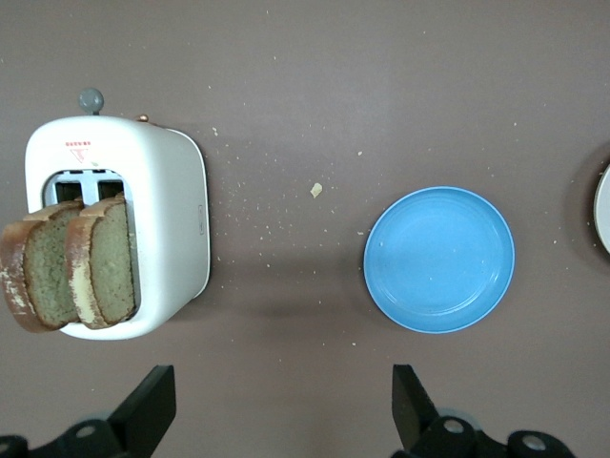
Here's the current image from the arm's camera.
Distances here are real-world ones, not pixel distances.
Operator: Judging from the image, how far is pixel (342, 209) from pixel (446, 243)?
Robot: 14.8 centimeters
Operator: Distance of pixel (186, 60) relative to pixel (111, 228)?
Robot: 27.1 centimeters
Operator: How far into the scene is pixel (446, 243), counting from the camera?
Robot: 49.9 centimeters
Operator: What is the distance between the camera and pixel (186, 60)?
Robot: 47.7 centimeters
